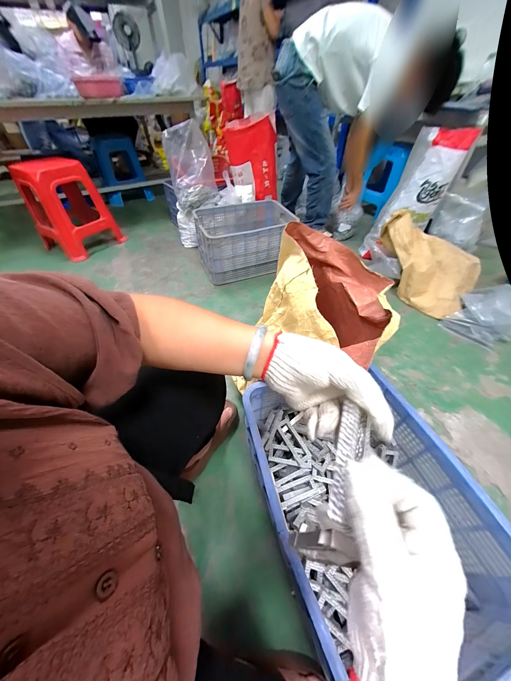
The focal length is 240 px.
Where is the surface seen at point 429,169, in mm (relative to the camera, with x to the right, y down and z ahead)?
(857, -843, 1170)

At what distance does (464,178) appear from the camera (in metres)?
1.56

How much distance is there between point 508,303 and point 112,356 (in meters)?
1.50

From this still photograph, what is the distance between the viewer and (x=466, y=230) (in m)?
1.44

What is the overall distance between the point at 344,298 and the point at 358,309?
6.3cm

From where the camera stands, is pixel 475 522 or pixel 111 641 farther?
pixel 475 522

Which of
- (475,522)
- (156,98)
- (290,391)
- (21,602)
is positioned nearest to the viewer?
(21,602)

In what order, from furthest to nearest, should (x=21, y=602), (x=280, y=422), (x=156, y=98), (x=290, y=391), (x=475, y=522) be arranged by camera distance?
(x=156, y=98)
(x=280, y=422)
(x=475, y=522)
(x=290, y=391)
(x=21, y=602)

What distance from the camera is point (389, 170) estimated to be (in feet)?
6.39

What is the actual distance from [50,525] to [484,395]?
119.1 centimetres

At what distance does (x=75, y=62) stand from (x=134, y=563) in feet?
8.61

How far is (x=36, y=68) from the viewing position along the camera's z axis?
1.33 meters

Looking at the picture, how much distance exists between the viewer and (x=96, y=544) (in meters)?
0.16

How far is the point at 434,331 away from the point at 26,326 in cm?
132.1

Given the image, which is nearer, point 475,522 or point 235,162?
point 475,522

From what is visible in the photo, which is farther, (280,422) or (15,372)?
(280,422)

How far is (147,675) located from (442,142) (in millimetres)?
1773

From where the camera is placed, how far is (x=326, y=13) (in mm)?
1089

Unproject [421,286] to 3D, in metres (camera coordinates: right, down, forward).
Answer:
(0.821, -0.265, 1.170)

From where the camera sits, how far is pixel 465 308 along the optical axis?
1.10 metres

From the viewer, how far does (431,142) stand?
1.16 m

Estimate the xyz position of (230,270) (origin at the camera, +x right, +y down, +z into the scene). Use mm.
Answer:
(-134, -381, 1293)

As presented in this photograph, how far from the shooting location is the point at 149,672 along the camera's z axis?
0.14 meters
